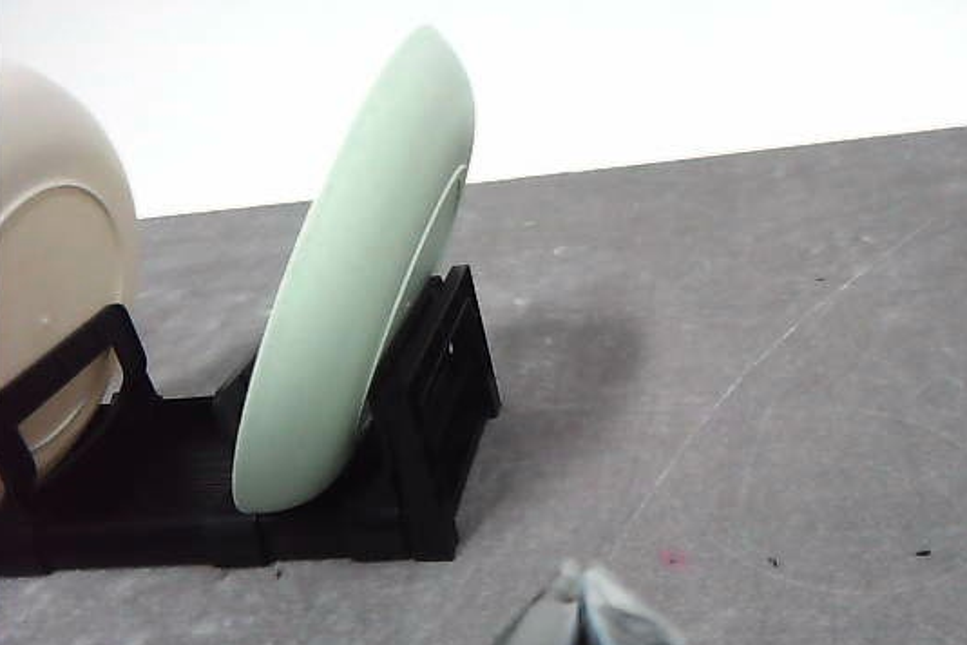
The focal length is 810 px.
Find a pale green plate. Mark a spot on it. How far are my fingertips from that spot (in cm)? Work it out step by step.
Where the fingertips would meet: pixel (582, 589), depth ≈ 13.4 cm
Pale green plate: pixel (373, 234), depth ≈ 24.6 cm
Forward = object depth - fingertip depth = 24.6 - 13.4 = 11.2 cm
Right of the fingertips ≈ -6.3 cm
Down from the fingertips ≈ -8.5 cm
Straight-line distance = √(forward² + right² + down²) = √(11.2² + (-6.3)² + (-8.5)²) = 15.4 cm
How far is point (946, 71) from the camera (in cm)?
67.6
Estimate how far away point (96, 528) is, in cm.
34.1
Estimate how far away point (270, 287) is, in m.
0.605
